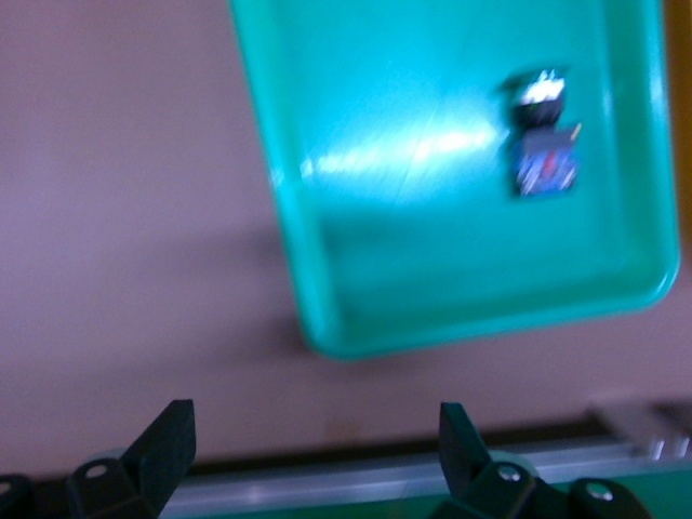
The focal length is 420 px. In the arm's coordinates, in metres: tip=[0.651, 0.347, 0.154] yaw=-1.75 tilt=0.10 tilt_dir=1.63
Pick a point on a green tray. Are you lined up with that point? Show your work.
Green tray: pixel (324, 324)
Spot straight below the gripper: (351, 313)
Offset right in the image ~ -0.018 m
Offset up in the image ~ -0.004 m
Image right, in the arm's axes = (cos(yaw), sin(yaw)) = (cos(-1.75), sin(-1.75)) = (-0.178, -0.984)
Image up, in the arm's axes = (-sin(yaw), cos(yaw)) = (0.984, -0.178)
Move = offset right * image right + offset up * image up = -0.018 * (-0.178, -0.984) + (-0.004) * (0.984, -0.178) = (-0.001, 0.018) m
Goal = tip + move = (0.651, 0.347) + (-0.001, 0.018) = (0.650, 0.365) m
Distance to move = sqrt((-0.001)**2 + 0.018**2) = 0.018 m
Lined up (within 0.02 m)? 0.018 < 0.02, so yes
